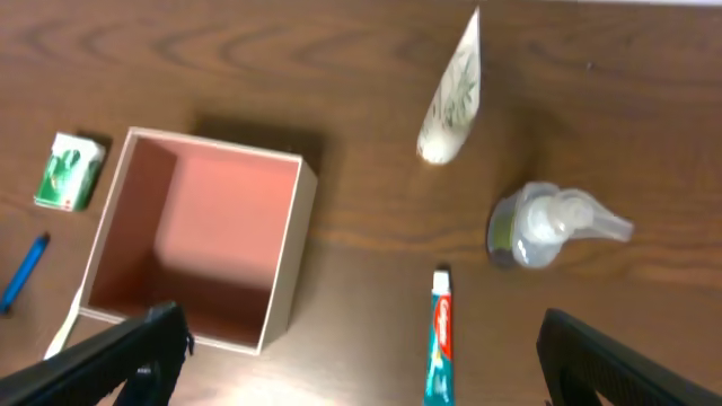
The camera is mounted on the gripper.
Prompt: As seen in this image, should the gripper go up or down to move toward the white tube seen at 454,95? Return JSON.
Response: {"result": "up"}

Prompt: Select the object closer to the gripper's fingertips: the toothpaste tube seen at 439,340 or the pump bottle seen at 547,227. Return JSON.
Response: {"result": "pump bottle"}

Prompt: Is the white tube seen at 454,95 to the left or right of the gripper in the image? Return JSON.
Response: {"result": "right"}

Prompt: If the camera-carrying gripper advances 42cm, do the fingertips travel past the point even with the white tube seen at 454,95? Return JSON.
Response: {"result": true}

